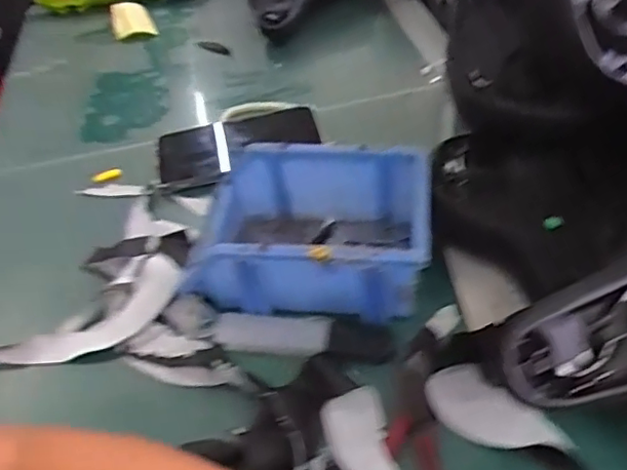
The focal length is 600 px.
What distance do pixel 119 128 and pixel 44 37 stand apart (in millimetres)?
293

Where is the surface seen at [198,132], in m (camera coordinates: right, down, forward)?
(-0.117, -0.104, 0.616)

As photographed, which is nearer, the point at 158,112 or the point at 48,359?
the point at 48,359

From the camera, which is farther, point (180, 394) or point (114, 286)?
point (114, 286)

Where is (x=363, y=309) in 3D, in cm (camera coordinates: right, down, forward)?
(3.7, 5.5, 44.4)

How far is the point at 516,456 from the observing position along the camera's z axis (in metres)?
0.36

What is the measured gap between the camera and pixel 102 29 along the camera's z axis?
895 mm

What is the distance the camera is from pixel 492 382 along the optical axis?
0.41 meters

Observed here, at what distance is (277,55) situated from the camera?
76.2 centimetres

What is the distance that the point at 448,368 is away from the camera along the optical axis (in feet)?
1.31

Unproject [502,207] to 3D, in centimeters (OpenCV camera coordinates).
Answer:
(13.7, -2.0, 43.7)

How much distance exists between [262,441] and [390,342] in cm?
11.0

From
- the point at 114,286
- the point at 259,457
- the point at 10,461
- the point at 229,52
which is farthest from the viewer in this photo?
the point at 229,52

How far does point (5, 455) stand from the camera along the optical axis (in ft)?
0.96

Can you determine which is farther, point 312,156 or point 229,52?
point 229,52

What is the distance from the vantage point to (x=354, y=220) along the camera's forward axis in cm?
51.7

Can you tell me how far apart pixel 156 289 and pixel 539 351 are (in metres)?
0.29

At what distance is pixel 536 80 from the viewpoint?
0.43m

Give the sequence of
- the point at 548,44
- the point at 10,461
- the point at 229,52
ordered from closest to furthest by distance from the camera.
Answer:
the point at 10,461 → the point at 548,44 → the point at 229,52

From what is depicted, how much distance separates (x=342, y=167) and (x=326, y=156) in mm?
16

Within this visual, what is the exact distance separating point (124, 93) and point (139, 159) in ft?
0.57

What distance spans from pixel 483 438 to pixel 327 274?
0.14 m

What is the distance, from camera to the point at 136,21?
34.27 inches
